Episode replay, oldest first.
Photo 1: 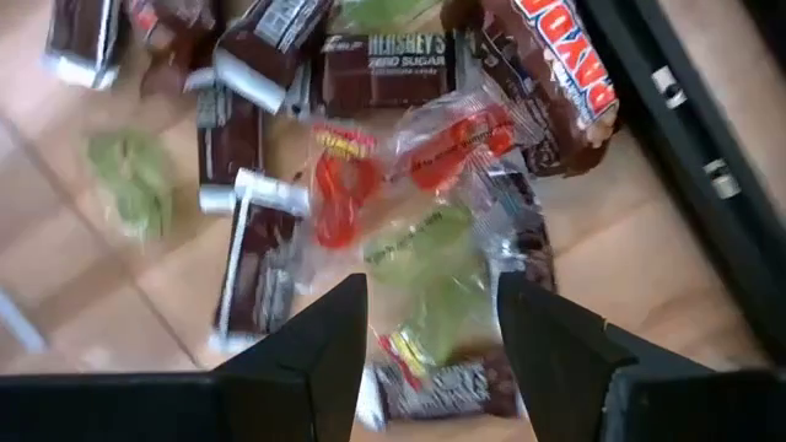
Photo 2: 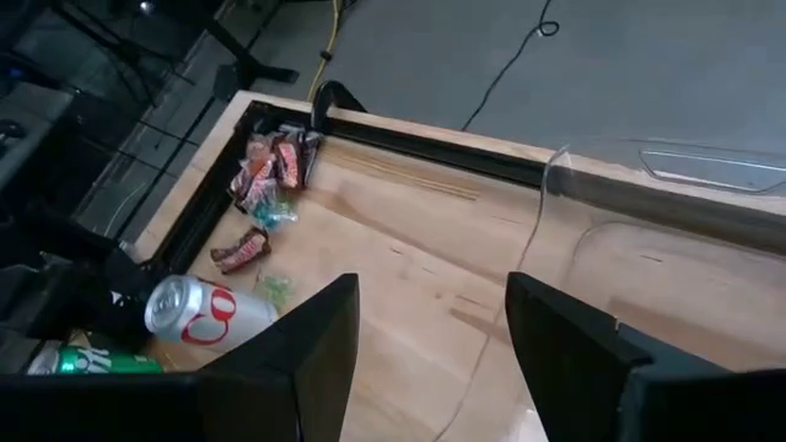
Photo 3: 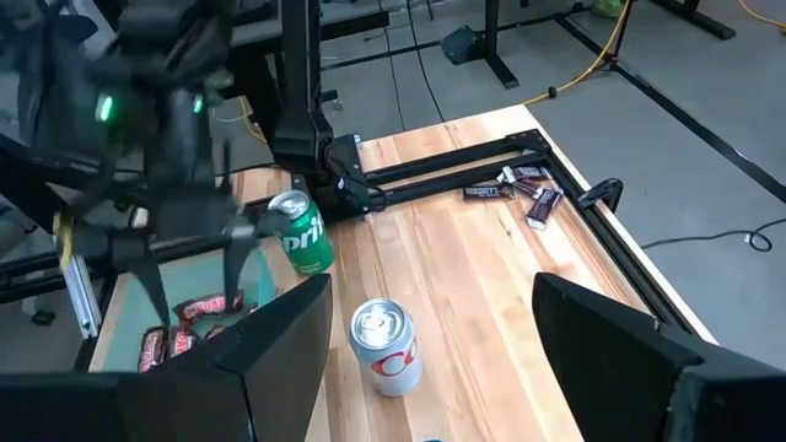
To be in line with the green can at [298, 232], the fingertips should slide 5.6 inches left.
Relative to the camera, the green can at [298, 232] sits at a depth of 20.1 inches.
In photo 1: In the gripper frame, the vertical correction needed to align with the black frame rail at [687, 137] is 1.4 inches up.
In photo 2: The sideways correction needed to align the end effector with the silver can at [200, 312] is 7.7 inches left.
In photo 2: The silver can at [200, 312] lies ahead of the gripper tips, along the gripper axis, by 8.6 inches.
